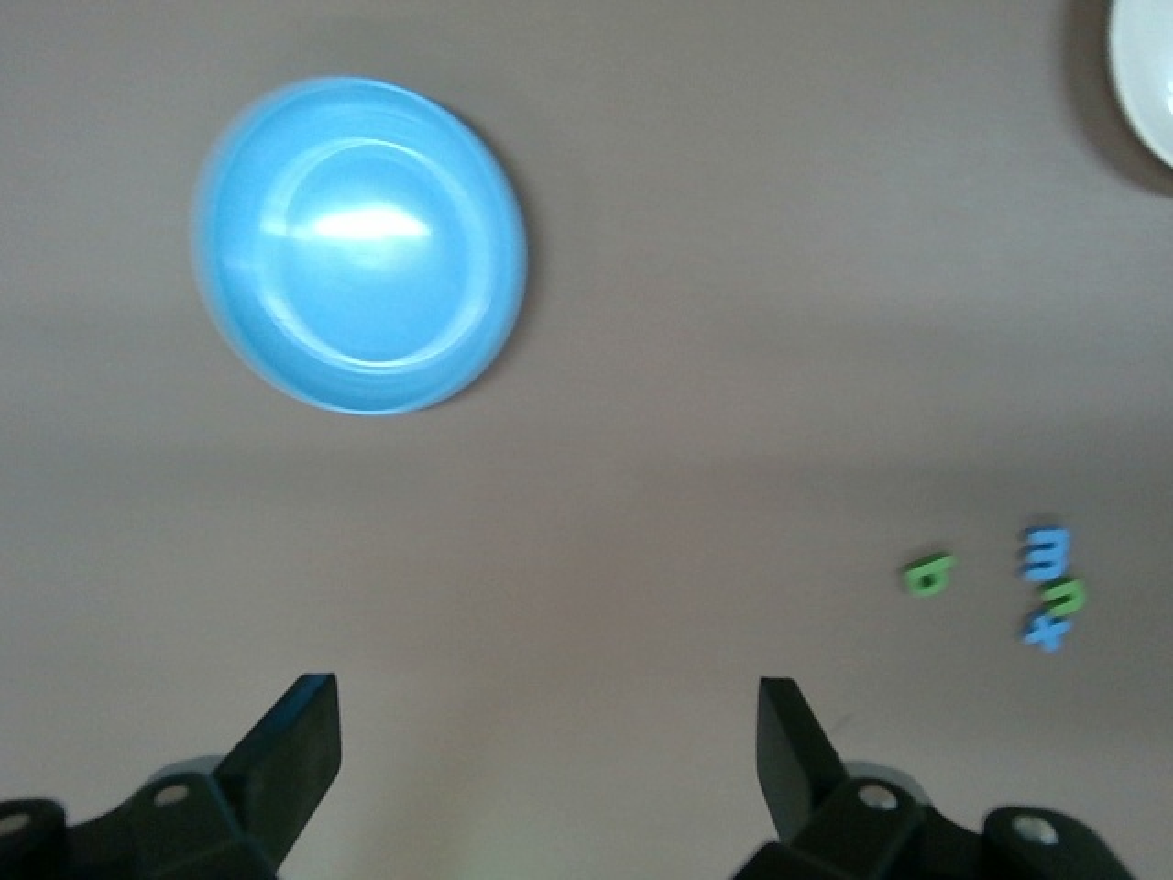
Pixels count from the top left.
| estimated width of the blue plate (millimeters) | 204 |
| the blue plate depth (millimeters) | 445 |
